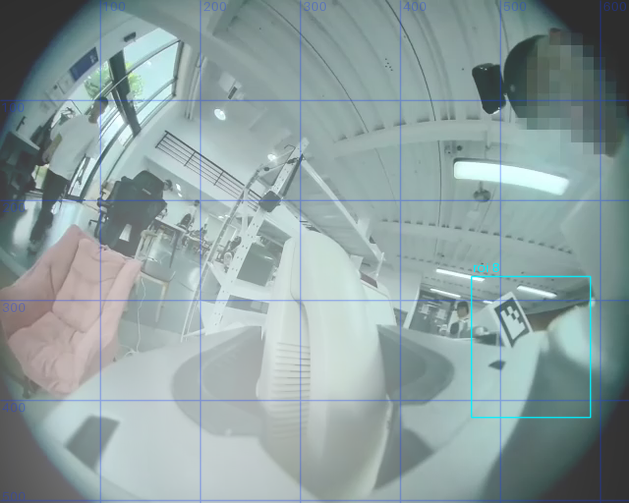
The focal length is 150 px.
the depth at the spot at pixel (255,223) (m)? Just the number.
0.7

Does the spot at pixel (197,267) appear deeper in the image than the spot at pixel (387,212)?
yes

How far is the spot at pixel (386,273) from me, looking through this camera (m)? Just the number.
5.2

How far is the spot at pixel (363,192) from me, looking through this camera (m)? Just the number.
2.4

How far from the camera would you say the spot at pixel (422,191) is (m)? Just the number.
1.8

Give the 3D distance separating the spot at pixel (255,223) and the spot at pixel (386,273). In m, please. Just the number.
5.4

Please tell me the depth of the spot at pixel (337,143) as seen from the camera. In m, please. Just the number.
1.6

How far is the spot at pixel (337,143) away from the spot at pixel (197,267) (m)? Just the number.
4.0

